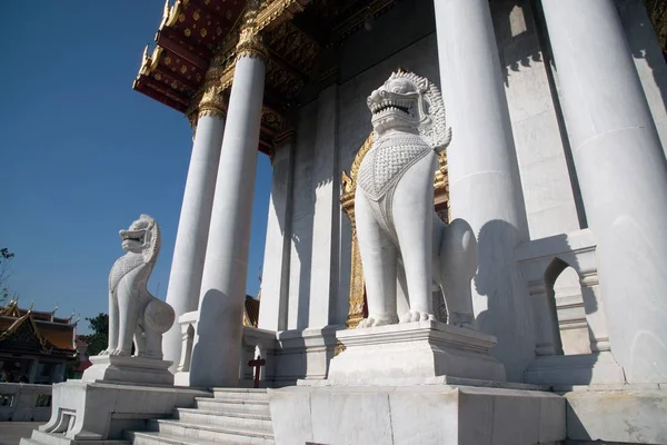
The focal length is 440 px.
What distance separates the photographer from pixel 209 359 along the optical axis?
755 cm

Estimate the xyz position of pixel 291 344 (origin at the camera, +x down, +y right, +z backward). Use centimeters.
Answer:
(269, -92, -977)

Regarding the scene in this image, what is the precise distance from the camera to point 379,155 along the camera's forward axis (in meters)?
3.54

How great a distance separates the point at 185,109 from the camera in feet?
44.2

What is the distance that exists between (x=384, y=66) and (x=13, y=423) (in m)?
10.9

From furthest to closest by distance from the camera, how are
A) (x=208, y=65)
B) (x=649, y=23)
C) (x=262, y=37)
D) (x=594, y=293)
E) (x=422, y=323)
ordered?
(x=208, y=65) > (x=262, y=37) > (x=649, y=23) > (x=594, y=293) > (x=422, y=323)

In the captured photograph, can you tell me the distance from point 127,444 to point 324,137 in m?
8.40

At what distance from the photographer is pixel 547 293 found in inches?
175

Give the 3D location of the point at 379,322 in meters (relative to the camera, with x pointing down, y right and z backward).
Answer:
(0.73, 0.34, -3.25)

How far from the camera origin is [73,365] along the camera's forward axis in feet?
124

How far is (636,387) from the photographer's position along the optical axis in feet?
10.4

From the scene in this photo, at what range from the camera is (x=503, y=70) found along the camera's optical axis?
8.42 m

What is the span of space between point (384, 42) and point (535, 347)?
927 cm

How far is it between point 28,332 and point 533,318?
2598cm

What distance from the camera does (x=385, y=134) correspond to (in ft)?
12.3

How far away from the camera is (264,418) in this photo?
5062 millimetres

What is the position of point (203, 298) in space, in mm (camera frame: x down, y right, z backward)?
(1378, -2343, -8008)

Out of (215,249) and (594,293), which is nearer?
(594,293)

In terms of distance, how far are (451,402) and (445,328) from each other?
29.3 inches

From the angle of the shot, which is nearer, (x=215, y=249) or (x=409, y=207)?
(x=409, y=207)

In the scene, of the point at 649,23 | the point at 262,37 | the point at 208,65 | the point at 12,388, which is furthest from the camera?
the point at 208,65

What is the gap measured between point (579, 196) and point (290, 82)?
8.65 meters
